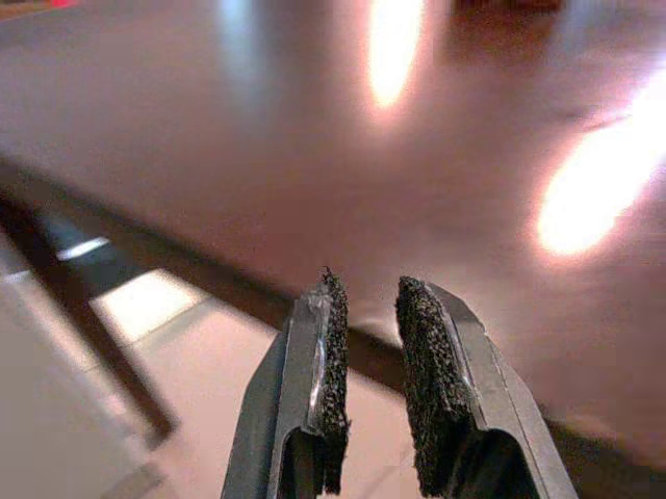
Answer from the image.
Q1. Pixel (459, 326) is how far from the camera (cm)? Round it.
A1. 8 cm

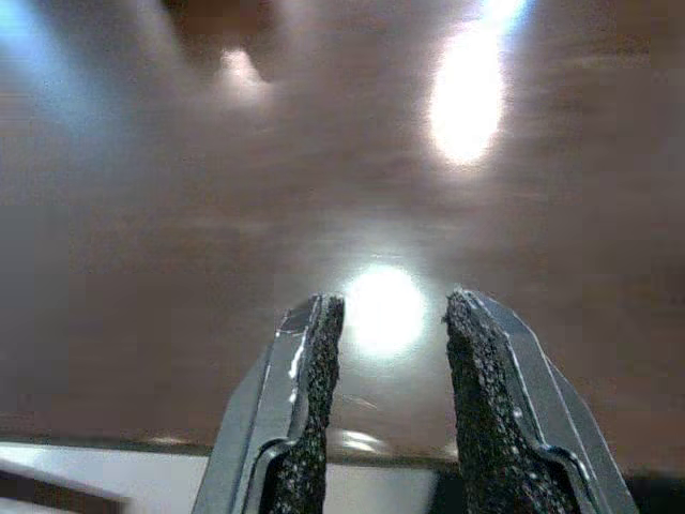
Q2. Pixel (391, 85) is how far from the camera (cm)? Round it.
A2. 28 cm

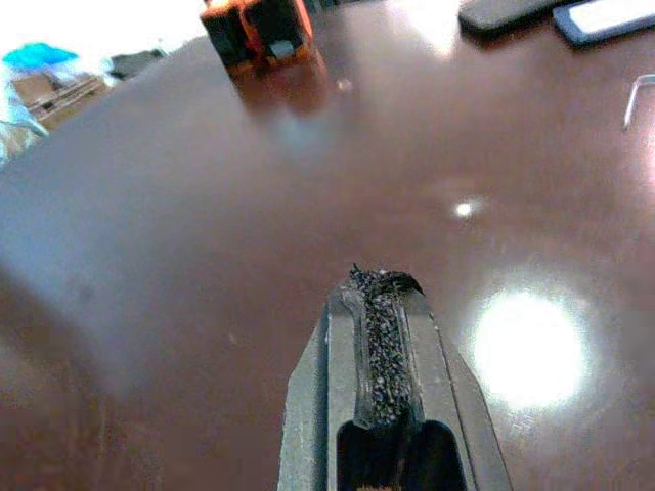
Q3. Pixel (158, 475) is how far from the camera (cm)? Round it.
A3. 16 cm

